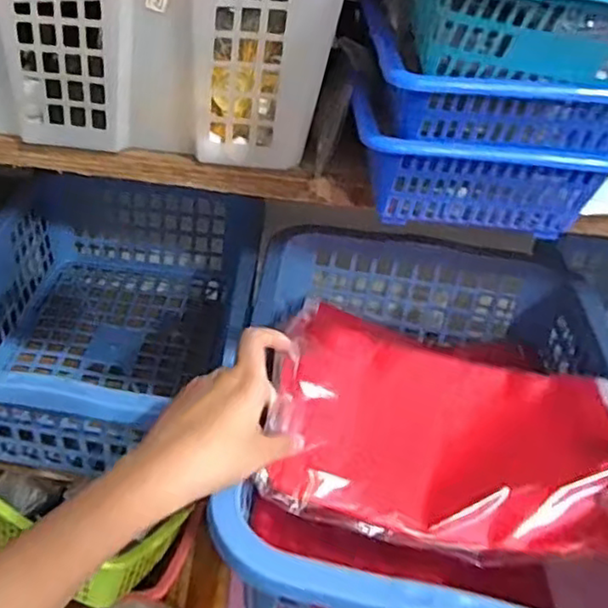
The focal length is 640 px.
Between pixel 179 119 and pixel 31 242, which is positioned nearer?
pixel 179 119

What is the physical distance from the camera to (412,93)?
0.312 metres

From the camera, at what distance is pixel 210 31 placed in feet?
1.118

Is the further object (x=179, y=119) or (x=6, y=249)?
(x=6, y=249)

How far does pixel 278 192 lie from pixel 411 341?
0.411 metres

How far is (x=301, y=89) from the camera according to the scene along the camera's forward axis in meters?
0.369

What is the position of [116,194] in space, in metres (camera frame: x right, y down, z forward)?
(-0.258, -0.152, 0.821)

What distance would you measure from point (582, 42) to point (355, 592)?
33.3 centimetres

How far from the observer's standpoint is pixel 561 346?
73.3 centimetres

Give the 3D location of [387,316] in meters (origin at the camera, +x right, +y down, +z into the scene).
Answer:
(0.083, 0.008, 0.768)

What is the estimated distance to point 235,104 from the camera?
376mm

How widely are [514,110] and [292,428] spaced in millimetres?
272

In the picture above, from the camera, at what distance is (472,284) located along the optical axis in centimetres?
75.4

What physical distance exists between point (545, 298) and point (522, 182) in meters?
0.412

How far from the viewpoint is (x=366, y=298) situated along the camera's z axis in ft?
2.481

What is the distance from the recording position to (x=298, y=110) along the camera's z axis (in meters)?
0.379

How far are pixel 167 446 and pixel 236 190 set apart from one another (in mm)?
168

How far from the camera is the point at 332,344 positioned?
57.3cm

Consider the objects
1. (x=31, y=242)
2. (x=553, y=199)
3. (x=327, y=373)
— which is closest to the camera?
(x=553, y=199)

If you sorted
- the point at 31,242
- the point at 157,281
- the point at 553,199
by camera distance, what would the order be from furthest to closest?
1. the point at 157,281
2. the point at 31,242
3. the point at 553,199

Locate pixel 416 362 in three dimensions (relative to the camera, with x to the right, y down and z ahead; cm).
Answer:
(8.6, 4.4, 58.9)

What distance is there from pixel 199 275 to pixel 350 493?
0.495 m

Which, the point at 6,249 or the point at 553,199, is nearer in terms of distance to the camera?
the point at 553,199
